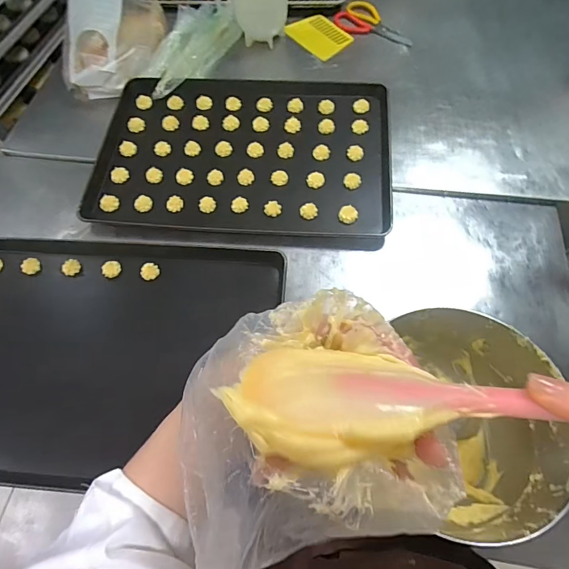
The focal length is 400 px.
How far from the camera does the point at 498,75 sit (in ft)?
2.985

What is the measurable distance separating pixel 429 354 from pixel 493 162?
466mm

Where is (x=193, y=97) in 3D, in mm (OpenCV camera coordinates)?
(-206, -424, 901)

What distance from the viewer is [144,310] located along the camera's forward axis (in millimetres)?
710

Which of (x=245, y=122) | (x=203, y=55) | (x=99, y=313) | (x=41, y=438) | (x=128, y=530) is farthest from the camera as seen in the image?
(x=203, y=55)

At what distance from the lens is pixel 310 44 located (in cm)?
100.4

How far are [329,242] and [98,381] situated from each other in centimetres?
46.9

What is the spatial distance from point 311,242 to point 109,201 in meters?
0.414

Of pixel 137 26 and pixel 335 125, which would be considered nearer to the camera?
pixel 335 125

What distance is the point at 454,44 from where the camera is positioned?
3.145 feet

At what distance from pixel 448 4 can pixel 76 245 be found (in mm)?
1096

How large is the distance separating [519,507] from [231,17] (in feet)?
3.844

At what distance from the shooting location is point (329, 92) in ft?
2.917

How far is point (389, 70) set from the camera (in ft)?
3.062

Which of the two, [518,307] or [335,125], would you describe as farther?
[335,125]

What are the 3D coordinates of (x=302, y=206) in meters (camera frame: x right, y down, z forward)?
(0.035, -0.150, 0.760)

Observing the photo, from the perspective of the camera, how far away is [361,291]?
2.282ft

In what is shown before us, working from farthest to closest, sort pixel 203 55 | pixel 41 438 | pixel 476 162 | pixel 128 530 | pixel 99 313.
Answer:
1. pixel 203 55
2. pixel 476 162
3. pixel 99 313
4. pixel 41 438
5. pixel 128 530

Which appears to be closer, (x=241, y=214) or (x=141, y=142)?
(x=241, y=214)

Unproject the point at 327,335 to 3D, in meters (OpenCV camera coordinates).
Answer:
(0.024, 0.029, 0.222)

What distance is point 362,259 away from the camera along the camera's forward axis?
728 millimetres

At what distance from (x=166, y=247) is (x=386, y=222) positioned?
1.366 ft

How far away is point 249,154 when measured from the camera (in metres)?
0.835
